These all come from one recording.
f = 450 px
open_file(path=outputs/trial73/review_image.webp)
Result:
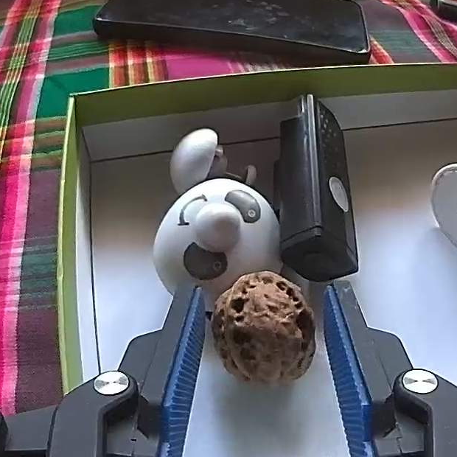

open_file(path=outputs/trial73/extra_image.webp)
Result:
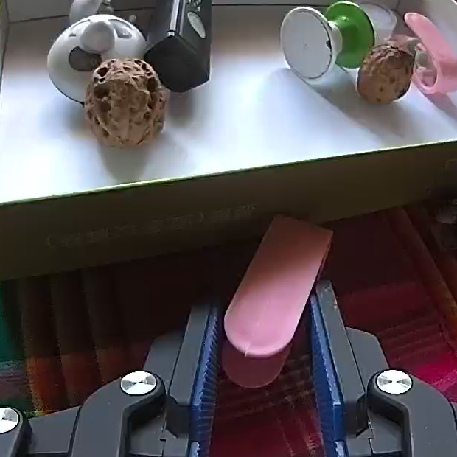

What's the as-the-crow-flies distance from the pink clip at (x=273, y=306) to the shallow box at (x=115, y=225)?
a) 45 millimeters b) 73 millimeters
a) 45 millimeters
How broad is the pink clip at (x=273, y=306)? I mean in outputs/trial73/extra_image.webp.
17 millimeters
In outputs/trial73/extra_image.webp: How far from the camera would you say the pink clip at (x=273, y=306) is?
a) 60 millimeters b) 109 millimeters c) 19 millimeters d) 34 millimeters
b) 109 millimeters
